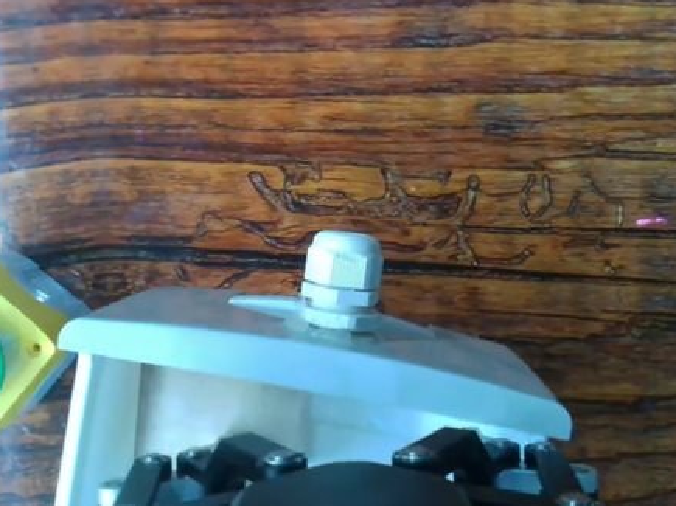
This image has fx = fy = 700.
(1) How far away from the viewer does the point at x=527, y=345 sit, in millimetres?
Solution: 411
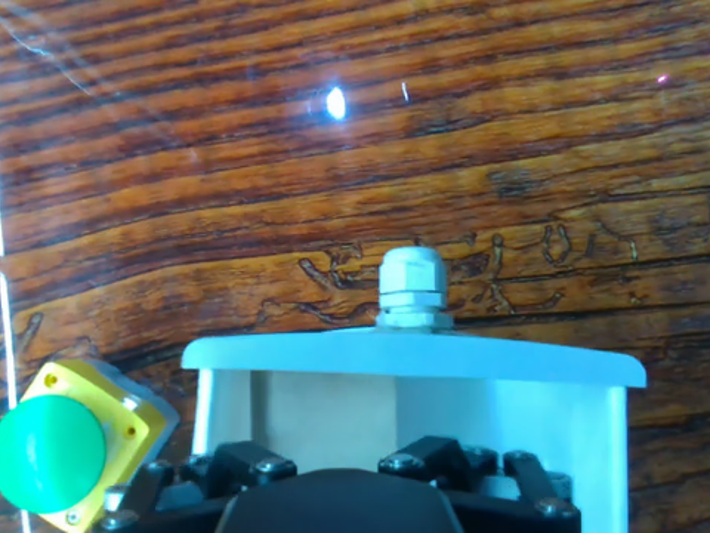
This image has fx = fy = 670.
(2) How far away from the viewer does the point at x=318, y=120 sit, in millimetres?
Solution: 451
